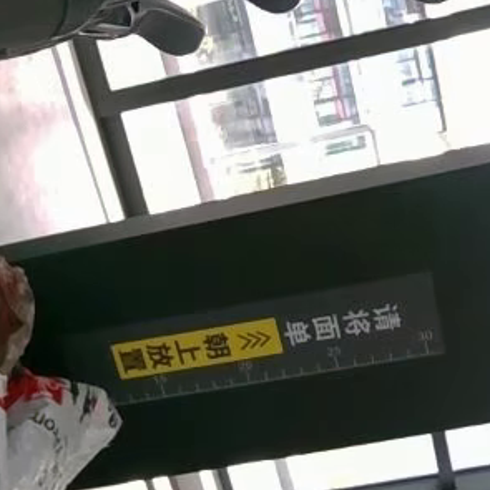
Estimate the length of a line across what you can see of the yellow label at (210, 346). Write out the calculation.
True span ≈ 8.0 cm
Edges: (115, 363), (277, 335)
Span in the image = sqrt((277 - 115)^2 + (363 - 335)^2) = 164 px
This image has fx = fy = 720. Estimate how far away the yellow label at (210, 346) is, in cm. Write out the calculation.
Distance = focal length * true span / span in the image = 720 * 8.0 / 164 = 35.1 cm
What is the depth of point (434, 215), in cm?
30.9
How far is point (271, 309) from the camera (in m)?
0.328
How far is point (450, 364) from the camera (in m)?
0.328
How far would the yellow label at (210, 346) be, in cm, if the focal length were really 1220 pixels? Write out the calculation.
Distance = focal length * true span / span in the image = 1220 * 8.0 / 164 = 59.5 cm
